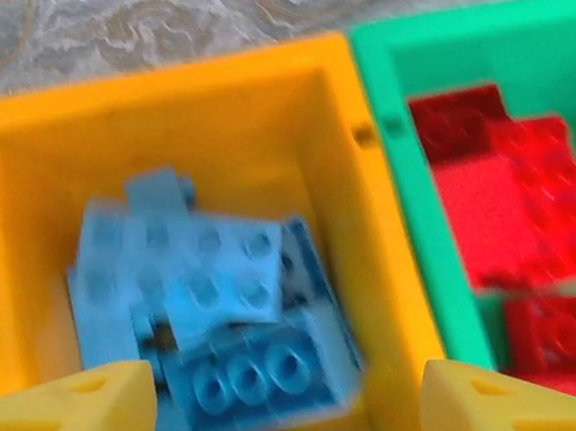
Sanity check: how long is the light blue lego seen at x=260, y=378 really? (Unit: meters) about 0.059 m
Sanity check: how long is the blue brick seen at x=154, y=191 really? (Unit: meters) about 0.025 m
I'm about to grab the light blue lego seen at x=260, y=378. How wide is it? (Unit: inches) about 1.3 in
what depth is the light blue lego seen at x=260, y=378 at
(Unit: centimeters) about 17.3 cm
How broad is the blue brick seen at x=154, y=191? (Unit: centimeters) about 1.6 cm
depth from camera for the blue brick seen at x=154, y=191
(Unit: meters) about 0.196 m
